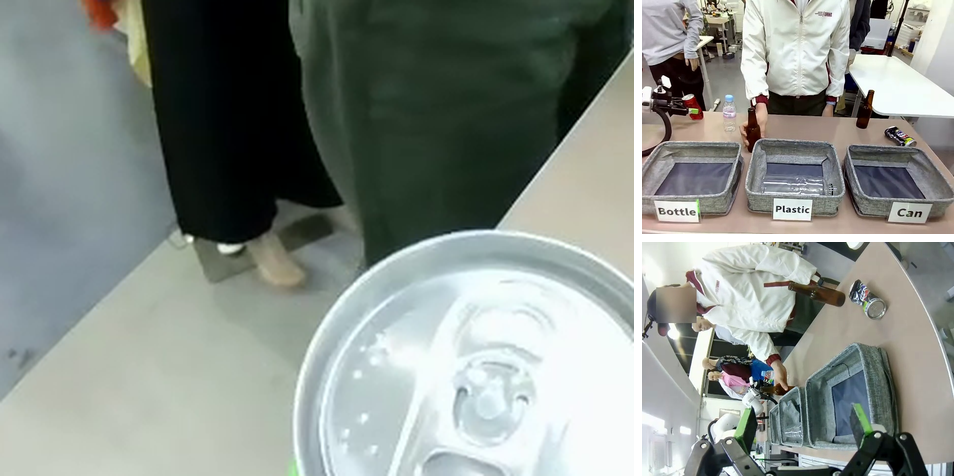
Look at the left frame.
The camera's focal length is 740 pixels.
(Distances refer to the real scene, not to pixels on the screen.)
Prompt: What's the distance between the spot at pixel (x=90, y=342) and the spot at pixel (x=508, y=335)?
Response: about 132.3 centimeters

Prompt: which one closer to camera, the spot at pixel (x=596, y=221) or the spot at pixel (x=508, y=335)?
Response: the spot at pixel (x=508, y=335)

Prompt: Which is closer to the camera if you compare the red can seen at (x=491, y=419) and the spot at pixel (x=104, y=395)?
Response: the red can seen at (x=491, y=419)

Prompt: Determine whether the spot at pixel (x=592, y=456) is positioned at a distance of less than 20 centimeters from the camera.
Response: yes

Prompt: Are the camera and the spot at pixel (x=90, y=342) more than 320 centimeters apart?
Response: no

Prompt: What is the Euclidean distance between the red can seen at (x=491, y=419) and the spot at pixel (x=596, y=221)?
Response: about 20.7 centimeters

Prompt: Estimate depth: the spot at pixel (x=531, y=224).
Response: about 28.2 centimeters

